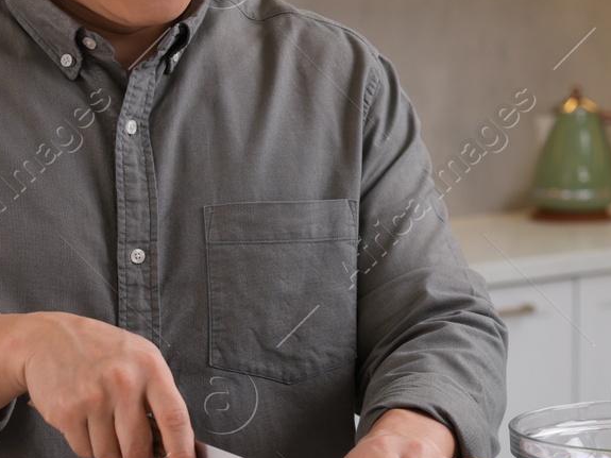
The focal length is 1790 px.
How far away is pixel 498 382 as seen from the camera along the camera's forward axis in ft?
5.42

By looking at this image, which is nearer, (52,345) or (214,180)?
(52,345)

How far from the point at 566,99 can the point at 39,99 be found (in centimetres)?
252

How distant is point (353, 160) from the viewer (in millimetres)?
1756

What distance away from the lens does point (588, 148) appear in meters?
3.85

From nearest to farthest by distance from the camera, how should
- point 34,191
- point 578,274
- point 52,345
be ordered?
1. point 52,345
2. point 34,191
3. point 578,274

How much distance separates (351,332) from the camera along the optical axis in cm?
174

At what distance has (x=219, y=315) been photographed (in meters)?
1.69

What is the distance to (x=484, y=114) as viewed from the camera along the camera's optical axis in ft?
13.2

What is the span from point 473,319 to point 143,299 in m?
0.31

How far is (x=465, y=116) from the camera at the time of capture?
13.1 feet

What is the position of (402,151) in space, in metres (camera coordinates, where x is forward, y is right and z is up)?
(1.80, 0.10, 0.08)

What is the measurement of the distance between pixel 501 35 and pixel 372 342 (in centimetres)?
240

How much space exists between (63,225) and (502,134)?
249 cm

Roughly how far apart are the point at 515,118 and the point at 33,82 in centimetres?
251

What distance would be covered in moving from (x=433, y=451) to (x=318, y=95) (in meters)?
0.45

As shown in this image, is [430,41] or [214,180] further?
[430,41]

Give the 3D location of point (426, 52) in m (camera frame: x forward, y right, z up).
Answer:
(3.93, 0.27, 0.39)

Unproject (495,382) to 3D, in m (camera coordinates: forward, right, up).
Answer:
(1.64, 0.17, -0.14)

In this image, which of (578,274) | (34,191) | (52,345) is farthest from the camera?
(578,274)

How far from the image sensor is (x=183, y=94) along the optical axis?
1713 millimetres

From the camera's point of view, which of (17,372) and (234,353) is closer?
(17,372)

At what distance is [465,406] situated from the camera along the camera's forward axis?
156 centimetres
